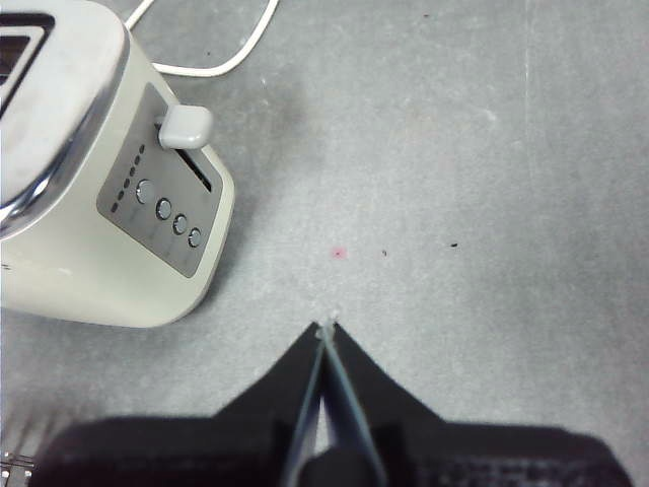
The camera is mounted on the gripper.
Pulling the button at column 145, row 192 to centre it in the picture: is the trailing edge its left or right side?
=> left
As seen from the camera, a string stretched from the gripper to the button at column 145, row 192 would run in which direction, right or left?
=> left
